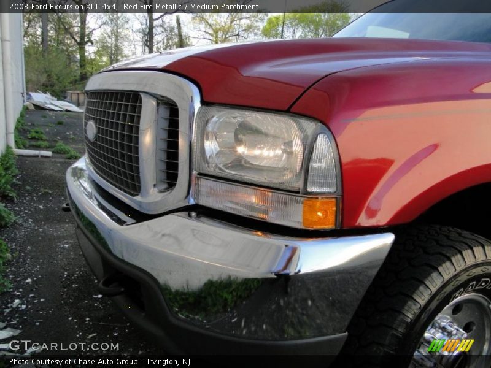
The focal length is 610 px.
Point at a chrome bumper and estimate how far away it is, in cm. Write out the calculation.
Location: (239, 268)
Opposite edges: (77, 214), (359, 300)
Size in the image = √((359 − 77)² + (300 − 214)²) = 295 px
Physical size ≈ 84.9 cm
Distance from the camera = focal length × physical size ÷ size in the image = 610 × 84.9 ÷ 295 = 175.6 cm
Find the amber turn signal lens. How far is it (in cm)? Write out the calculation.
Location: (319, 213)
Opposite edges: (302, 215), (336, 210)
Size in the image = √((336 − 302)² + (215 − 210)²) = 34 px
Physical size ≈ 9.6 cm
Distance from the camera = focal length × physical size ÷ size in the image = 610 × 9.6 ÷ 34 = 172.2 cm
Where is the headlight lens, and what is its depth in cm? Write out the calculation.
Location: (267, 166)
Opposite edges: (193, 138), (338, 194)
Size in the image = √((338 − 193)² + (194 − 138)²) = 155 px
Physical size ≈ 46.4 cm
Distance from the camera = focal length × physical size ÷ size in the image = 610 × 46.4 ÷ 155 = 182.6 cm
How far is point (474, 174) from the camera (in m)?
1.92
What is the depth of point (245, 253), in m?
1.72
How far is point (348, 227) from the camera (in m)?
1.76
